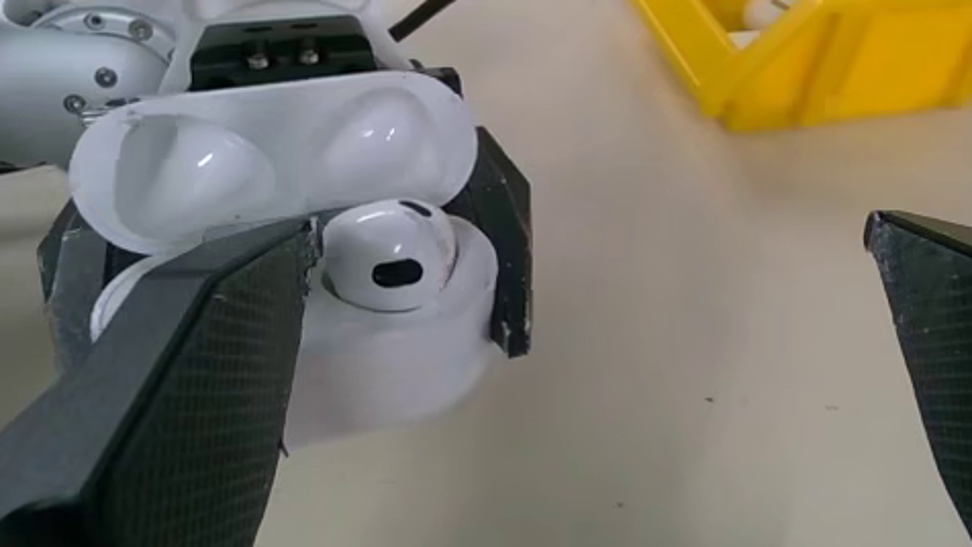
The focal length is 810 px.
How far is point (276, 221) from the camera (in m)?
0.111
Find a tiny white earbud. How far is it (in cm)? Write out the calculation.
Position in the image: (391, 252)
Opposite edges: (325, 256), (456, 256)
Size in the image = 456 − 325 = 131 px
True size ≈ 1.8 cm
Distance from the camera = focal length × true size ÷ size in the image = 810 × 1.8 ÷ 131 = 11.1 cm
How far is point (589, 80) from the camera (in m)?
0.375
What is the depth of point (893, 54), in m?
0.344
